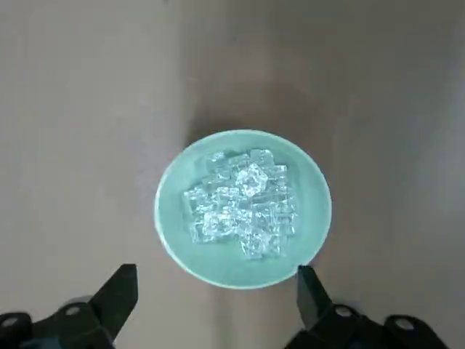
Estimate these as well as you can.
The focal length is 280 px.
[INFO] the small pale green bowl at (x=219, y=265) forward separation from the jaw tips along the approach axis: 3.6 inches
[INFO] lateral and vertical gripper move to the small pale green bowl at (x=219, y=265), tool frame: 0.3 inches to the left and 1.5 inches down
